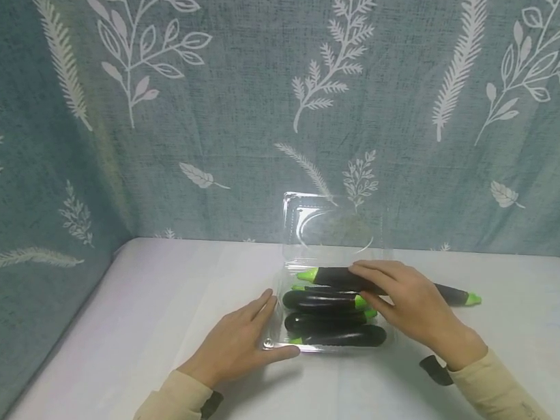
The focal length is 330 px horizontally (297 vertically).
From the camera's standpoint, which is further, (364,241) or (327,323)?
(364,241)

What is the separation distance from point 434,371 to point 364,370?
127 mm

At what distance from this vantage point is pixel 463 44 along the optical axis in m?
0.49

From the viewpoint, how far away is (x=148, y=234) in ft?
2.62

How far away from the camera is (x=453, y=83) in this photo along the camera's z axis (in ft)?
1.73

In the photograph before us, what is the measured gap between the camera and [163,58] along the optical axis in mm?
581

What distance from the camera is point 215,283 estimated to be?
68.4cm

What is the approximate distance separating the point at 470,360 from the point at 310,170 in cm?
45.3

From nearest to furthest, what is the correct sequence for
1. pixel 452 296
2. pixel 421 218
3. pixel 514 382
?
pixel 514 382 → pixel 452 296 → pixel 421 218

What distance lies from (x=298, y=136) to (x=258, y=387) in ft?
1.58

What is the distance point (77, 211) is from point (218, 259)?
10.57 inches

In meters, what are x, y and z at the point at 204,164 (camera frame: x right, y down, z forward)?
(-0.145, -0.098, 0.682)

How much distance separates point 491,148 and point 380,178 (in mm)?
214

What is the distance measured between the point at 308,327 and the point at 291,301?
2.37 inches

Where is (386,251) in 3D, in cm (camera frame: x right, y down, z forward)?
(23.5, 10.2, 70.7)

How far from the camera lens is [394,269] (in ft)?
1.43

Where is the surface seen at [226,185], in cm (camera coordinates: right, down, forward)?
(-10.9, -5.6, 70.8)

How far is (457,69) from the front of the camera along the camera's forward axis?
51.3 cm

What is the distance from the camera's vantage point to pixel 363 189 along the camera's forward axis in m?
0.67

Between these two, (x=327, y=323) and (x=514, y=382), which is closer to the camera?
(x=514, y=382)

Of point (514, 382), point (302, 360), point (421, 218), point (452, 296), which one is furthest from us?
point (421, 218)

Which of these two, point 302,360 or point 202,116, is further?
point 202,116

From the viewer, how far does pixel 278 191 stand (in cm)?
70.2
